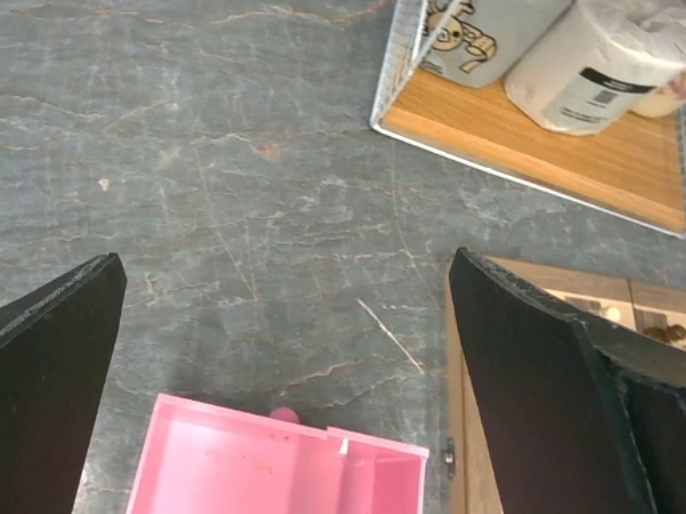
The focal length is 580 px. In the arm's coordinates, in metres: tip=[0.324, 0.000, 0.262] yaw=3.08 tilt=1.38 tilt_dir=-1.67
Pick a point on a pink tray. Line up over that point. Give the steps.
Pink tray: pixel (232, 461)
Where the gripper would land: (204, 406)
Gap right in the picture ≈ 0.018 m
Gap up in the picture ≈ -0.032 m
Picture right, in the arm's axes = (cos(yaw), sin(yaw)) = (cos(3.08), sin(3.08)) = (-0.998, 0.062)
Picture up, in the arm's axes = (-sin(yaw), cos(yaw)) = (-0.062, -0.998)
Move = gap right × picture right + gap up × picture up = 0.018 × (-0.998, 0.062) + (-0.032) × (-0.062, -0.998) = (-0.016, 0.033) m
Goal = tip + move = (0.324, 0.000) + (-0.016, 0.033) = (0.308, 0.033) m
Length of the move = √((-0.016)² + 0.033²) = 0.037 m
Lined up before the move (within 0.02 m)? 0.037 ≥ 0.02, so no
